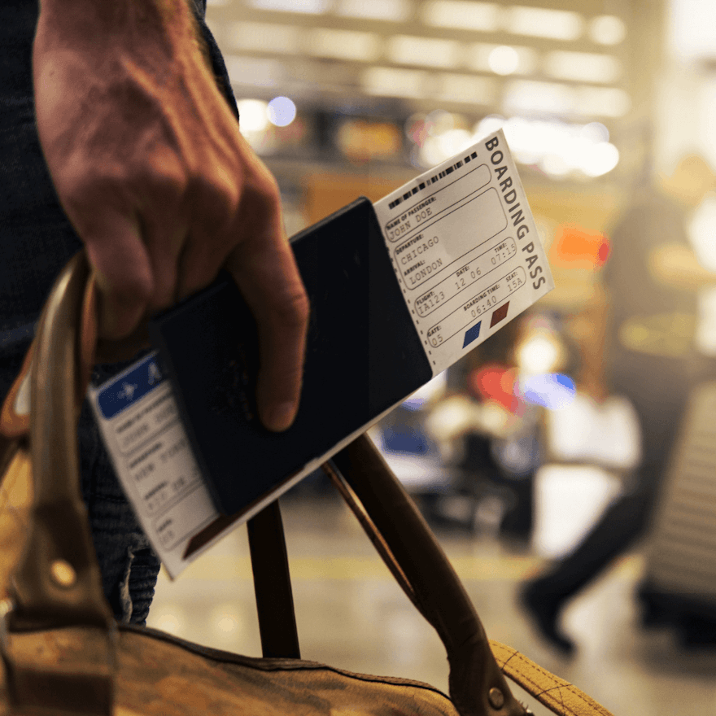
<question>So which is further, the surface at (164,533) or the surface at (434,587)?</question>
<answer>The surface at (434,587).</answer>
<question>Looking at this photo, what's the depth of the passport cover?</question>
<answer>51.2 centimeters.</answer>
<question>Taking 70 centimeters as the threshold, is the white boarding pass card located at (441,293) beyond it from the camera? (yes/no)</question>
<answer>No.</answer>
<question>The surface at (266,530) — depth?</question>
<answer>57.7 centimeters.</answer>
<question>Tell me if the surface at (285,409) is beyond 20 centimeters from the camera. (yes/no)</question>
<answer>Yes.</answer>
